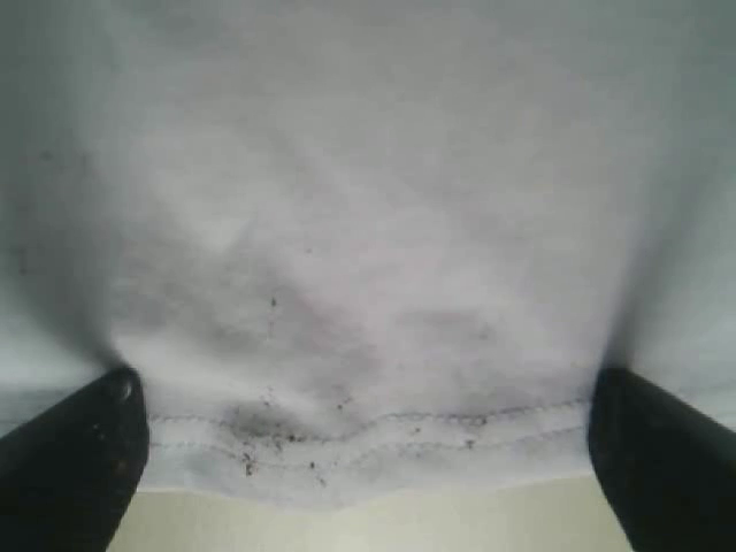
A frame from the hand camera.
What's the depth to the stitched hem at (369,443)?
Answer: Approximately 12.4 centimeters.
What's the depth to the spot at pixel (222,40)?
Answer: Approximately 9.5 centimeters.
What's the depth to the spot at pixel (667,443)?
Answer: Approximately 9.4 centimeters.
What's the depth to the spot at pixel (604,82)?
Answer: Approximately 9.5 centimeters.
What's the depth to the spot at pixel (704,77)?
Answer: Approximately 9.4 centimeters.
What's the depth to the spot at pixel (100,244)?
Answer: Approximately 11.0 centimeters.
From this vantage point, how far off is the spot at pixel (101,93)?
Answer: 9.8 centimeters, roughly.
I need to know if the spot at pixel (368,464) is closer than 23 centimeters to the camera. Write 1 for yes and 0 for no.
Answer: 1
